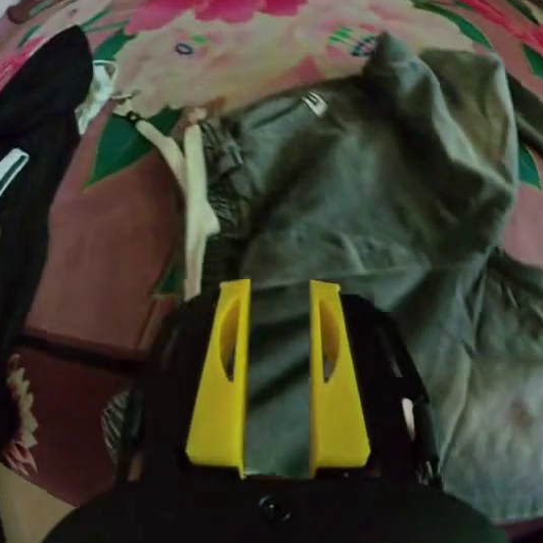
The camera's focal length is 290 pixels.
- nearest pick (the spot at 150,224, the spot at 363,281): spot at 363,281
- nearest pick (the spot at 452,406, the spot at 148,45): spot at 452,406
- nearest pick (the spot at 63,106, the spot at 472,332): spot at 472,332
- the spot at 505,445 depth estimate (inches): 11
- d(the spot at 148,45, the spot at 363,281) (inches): 32
